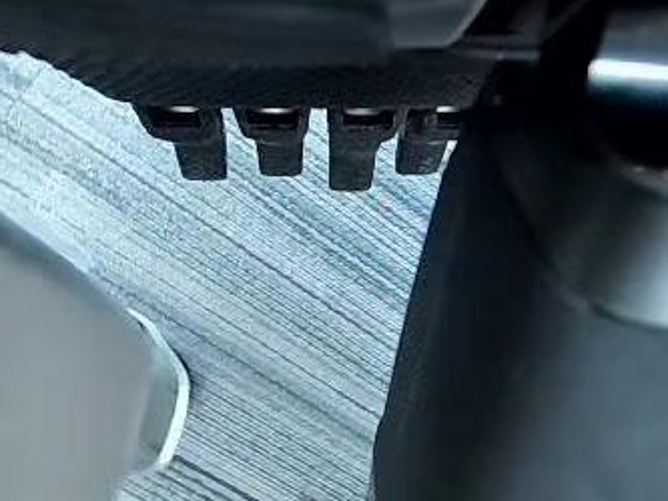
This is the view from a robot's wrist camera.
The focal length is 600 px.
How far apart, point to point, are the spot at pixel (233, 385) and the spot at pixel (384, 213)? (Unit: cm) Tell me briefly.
Approximately 21.5 cm.
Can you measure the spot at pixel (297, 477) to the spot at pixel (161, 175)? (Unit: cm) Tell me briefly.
Approximately 28.8 cm.
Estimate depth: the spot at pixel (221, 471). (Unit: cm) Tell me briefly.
49.6 cm from the camera.
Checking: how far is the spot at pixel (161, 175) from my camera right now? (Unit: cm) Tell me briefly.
Approximately 51.3 cm.
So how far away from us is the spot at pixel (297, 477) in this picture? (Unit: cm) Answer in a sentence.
Its depth is about 51.7 cm.
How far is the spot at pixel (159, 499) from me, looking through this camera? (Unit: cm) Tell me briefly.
Close to 47.5 cm.
